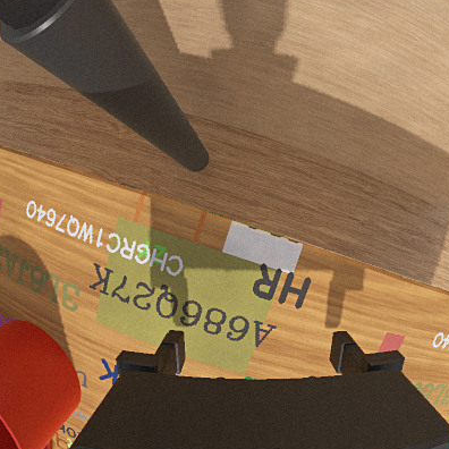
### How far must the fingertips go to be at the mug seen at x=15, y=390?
14.4 cm

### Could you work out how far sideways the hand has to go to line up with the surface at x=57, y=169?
12.9 cm left

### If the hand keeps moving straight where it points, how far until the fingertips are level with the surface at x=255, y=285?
1.7 cm

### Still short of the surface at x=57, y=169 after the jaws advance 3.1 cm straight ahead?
no

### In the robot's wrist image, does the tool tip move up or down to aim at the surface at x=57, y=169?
up

